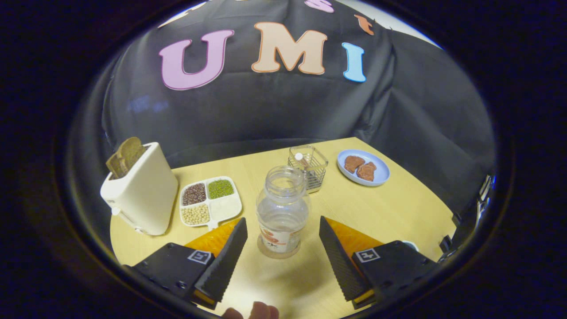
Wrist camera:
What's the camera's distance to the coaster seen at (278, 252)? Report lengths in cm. about 21.3 centimetres
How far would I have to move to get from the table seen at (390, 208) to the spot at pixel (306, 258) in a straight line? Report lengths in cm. about 27.8 centimetres
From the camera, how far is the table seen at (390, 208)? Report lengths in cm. about 31.5 centimetres
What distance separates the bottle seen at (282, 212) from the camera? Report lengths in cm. about 13.9 centimetres
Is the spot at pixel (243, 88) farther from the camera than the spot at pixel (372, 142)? no
